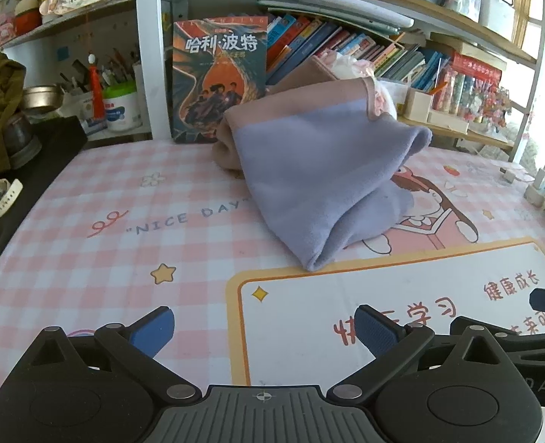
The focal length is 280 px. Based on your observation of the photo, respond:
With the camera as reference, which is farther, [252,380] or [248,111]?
[248,111]

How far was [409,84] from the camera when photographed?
21.67 inches

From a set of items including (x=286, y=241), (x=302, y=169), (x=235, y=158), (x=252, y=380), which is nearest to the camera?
(x=252, y=380)

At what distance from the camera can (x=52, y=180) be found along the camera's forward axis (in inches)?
15.37

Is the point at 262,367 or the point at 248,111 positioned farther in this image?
the point at 248,111

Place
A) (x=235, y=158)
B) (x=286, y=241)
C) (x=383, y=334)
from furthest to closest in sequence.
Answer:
1. (x=235, y=158)
2. (x=286, y=241)
3. (x=383, y=334)

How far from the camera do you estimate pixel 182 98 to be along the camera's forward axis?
17.60 inches

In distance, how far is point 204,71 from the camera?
426 millimetres

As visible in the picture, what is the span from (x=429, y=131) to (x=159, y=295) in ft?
1.104

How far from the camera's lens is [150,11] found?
0.350m

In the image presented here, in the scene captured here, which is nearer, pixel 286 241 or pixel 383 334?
pixel 383 334

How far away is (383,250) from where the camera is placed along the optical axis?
0.298 m

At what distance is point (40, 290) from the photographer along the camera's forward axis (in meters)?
0.224

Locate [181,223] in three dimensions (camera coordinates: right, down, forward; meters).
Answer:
(-0.105, 0.002, 0.317)

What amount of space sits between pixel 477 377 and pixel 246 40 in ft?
1.641

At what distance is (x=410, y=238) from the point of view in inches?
12.41

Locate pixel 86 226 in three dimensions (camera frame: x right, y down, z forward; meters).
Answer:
(-0.236, 0.003, 0.306)

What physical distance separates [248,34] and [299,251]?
370 millimetres

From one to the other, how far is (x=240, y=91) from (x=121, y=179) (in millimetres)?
238

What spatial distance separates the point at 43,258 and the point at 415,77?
78.0 centimetres

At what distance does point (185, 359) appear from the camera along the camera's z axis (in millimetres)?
195

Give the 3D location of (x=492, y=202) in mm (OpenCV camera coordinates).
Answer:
(403, -42, 406)

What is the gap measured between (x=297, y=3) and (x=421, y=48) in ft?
1.132
